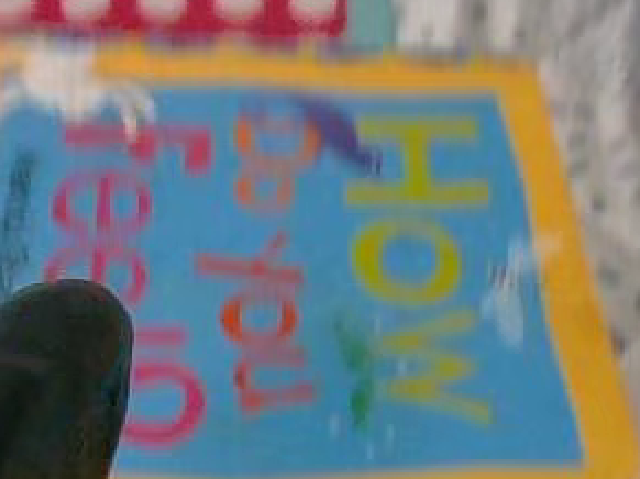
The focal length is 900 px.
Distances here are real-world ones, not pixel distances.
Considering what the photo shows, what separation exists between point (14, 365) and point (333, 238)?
0.197 meters

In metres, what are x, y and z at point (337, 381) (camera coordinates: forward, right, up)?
(0.245, 0.005, -0.039)

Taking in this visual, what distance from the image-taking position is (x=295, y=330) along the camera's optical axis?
25.3cm

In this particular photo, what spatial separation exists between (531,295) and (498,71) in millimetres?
96

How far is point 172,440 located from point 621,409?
12.3 centimetres

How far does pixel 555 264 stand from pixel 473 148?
0.051 meters

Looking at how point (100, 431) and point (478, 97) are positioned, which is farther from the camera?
point (478, 97)

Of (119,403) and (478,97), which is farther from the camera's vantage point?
(478,97)

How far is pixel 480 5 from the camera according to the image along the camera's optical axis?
0.349 metres

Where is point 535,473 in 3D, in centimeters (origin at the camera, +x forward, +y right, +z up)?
(23.1, 5.7, -6.2)

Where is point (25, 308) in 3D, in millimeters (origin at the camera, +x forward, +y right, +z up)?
(92, -30, -7)

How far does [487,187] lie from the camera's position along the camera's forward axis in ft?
0.943

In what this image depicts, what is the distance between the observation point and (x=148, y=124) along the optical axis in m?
0.293

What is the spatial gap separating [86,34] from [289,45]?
72 mm

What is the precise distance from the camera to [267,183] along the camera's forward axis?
11.11 inches

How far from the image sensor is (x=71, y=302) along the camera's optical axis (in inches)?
3.76

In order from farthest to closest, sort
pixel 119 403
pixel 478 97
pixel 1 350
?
pixel 478 97, pixel 119 403, pixel 1 350

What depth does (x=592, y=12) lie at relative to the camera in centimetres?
34.7

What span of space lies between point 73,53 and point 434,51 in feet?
0.422

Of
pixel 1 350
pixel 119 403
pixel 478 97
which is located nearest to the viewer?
pixel 1 350

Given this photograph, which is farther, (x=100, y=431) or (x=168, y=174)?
(x=168, y=174)

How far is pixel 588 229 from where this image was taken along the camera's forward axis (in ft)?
0.945

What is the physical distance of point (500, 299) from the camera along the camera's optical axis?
0.262 metres
